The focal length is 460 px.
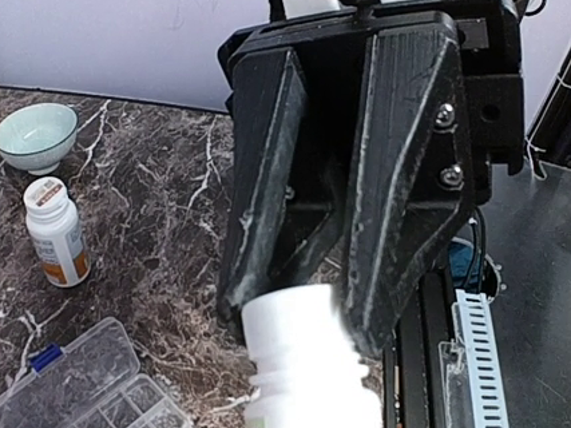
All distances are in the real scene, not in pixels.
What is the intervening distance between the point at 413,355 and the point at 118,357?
10.77 inches

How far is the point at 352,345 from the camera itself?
0.088 m

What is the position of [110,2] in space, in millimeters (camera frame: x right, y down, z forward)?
(-278, -334, 637)

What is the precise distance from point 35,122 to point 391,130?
56.2 centimetres

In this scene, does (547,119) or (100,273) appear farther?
(547,119)

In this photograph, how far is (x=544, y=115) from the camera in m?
0.671

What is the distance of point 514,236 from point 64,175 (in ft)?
1.937

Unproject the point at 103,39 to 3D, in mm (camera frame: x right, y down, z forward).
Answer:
(-303, -289, 685)

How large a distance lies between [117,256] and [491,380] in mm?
404

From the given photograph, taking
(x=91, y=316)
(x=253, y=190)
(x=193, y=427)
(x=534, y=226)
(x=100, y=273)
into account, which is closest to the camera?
(x=253, y=190)

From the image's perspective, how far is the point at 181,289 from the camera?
44.3 cm

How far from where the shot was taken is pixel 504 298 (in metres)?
0.483

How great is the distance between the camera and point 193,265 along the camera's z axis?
46.6 centimetres

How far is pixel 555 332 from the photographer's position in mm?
457

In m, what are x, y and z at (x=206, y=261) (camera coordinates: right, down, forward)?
(-0.082, 0.049, 0.472)

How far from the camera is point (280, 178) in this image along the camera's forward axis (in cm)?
11.2

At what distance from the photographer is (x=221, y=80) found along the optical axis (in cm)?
71.9

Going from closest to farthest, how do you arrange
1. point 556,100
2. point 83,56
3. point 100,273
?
point 100,273 → point 556,100 → point 83,56

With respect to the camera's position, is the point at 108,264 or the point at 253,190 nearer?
the point at 253,190

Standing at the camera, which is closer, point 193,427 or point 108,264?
point 193,427

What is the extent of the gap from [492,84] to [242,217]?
8.3cm

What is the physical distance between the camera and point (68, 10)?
64.9cm

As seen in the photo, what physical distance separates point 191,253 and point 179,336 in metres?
0.100
